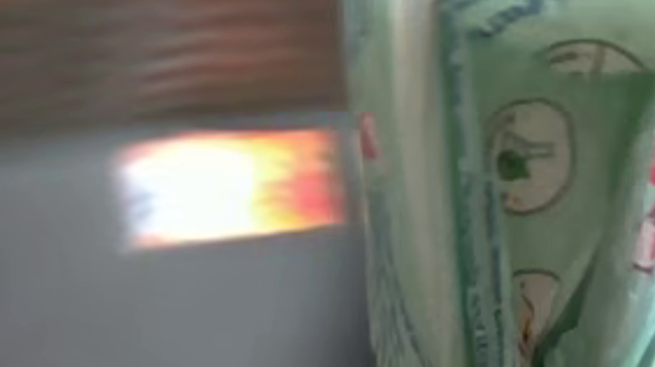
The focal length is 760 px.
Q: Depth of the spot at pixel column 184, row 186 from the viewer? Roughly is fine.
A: 41 centimeters.
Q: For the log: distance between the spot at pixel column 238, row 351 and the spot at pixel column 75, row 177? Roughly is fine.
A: 12 centimeters.
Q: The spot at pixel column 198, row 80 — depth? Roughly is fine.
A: 36 centimeters.
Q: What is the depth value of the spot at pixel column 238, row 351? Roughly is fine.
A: 40 centimeters.
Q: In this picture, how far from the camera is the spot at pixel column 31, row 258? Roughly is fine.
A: 38 centimeters.
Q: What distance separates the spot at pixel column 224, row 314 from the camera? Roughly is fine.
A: 41 centimeters.
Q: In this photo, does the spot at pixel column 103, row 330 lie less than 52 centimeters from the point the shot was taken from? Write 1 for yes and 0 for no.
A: 1
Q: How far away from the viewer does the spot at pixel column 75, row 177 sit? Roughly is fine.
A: 39 centimeters.
